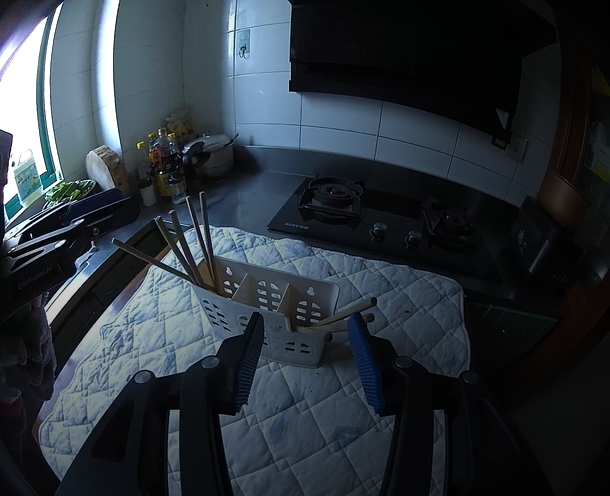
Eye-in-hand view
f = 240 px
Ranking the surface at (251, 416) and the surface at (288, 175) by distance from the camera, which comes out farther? The surface at (288, 175)
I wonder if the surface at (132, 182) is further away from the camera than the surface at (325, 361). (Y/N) Y
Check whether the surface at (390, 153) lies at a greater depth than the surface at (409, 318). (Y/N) Y
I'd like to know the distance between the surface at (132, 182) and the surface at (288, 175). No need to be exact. Around 0.71 metres
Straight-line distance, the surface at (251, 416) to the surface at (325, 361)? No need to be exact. Around 0.15 metres
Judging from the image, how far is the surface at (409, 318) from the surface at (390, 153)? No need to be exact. Around 0.71 metres
